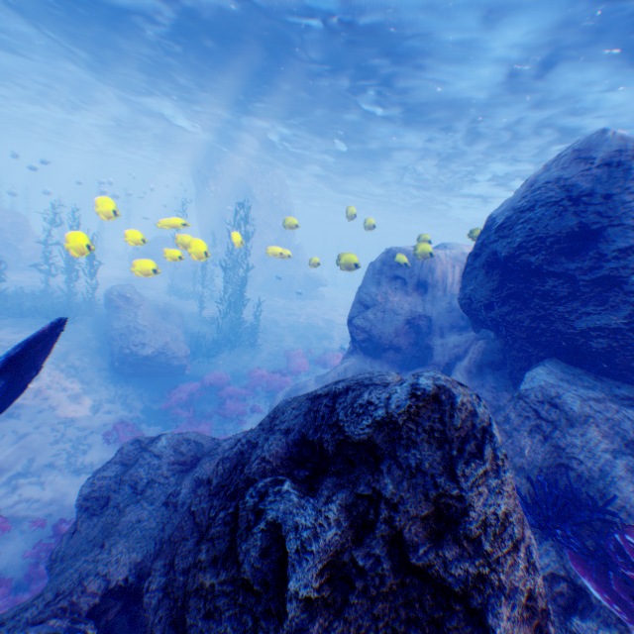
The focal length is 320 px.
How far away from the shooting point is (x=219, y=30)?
11.4 m

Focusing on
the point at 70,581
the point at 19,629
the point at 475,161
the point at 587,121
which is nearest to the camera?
the point at 19,629

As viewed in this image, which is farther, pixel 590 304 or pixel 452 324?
pixel 452 324

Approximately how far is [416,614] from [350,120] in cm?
1968

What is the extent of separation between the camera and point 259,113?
1861 centimetres

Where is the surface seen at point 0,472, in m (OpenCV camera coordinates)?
(-8.64, 4.23, 8.66)

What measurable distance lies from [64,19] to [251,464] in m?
19.0

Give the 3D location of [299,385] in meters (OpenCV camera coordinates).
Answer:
(-0.60, 2.39, 11.02)

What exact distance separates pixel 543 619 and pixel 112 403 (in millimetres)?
14447

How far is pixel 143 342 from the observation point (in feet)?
47.2

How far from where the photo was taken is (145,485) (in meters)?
4.68

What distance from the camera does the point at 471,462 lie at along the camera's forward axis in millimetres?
1975

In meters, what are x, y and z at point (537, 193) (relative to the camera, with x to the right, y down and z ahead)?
(3.61, -2.02, 5.19)

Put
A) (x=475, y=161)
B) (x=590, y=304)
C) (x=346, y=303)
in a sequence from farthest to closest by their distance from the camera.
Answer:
(x=346, y=303) → (x=475, y=161) → (x=590, y=304)

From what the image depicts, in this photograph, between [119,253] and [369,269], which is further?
[119,253]

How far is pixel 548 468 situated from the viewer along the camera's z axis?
4.28 m

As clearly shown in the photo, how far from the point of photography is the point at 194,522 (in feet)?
9.91

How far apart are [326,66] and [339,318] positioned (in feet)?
61.8

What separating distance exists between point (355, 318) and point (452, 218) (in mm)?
38649

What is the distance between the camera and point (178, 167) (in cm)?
4425

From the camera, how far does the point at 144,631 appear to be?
3.21 meters

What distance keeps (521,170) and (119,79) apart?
2418cm

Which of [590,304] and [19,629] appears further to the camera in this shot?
[590,304]
